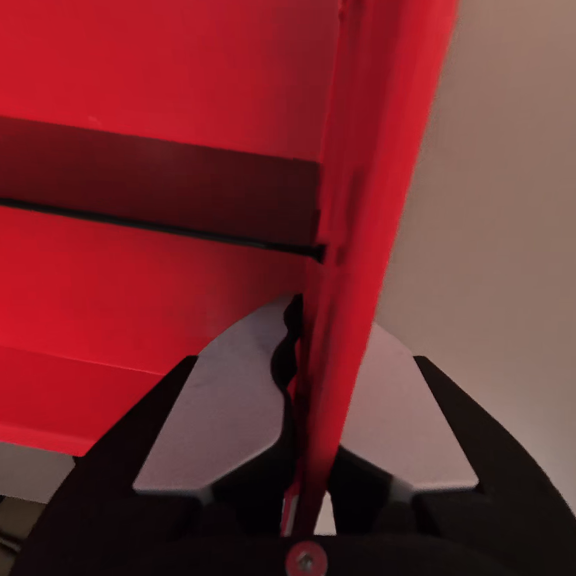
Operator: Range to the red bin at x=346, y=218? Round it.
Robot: 0.06 m.
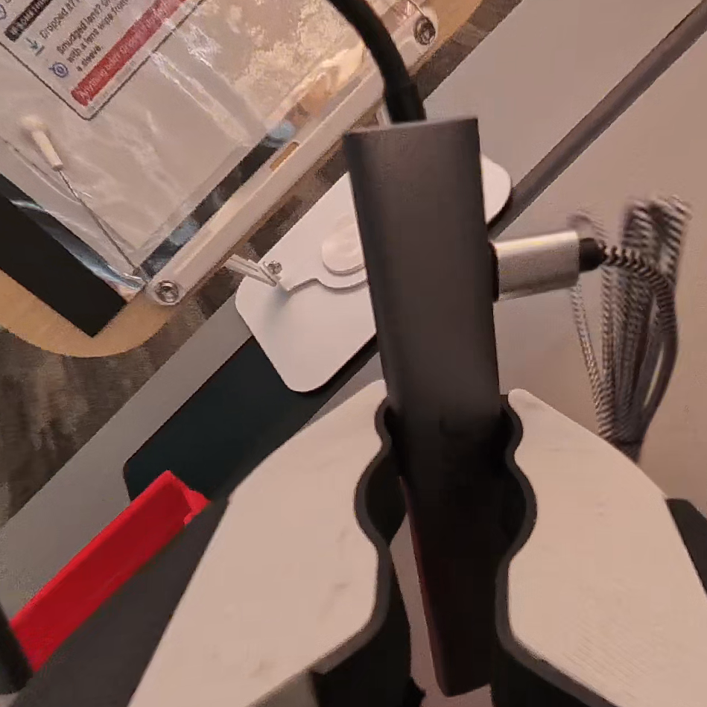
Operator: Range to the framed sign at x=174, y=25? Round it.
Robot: 0.33 m.
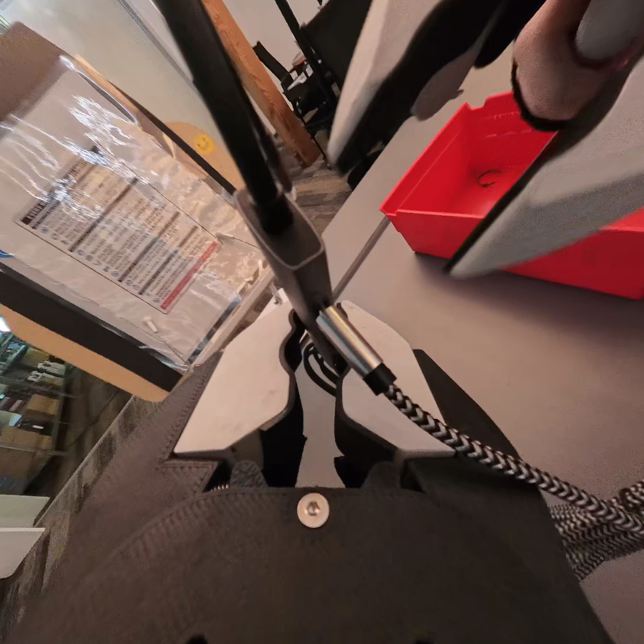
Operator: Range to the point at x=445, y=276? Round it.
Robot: 0.39 m.
